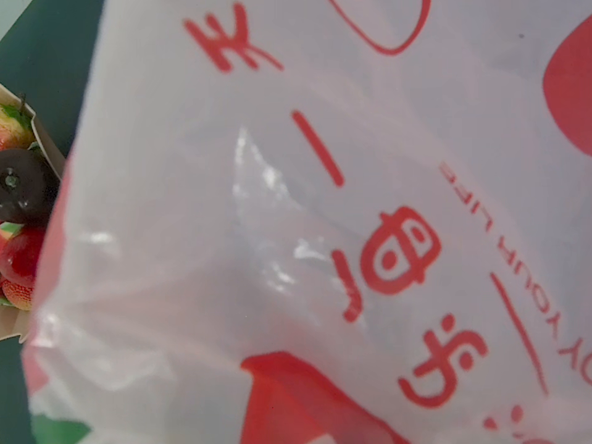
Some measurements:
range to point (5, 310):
45cm
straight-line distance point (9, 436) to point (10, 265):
35cm
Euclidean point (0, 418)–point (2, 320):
26cm
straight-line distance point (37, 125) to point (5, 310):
18cm
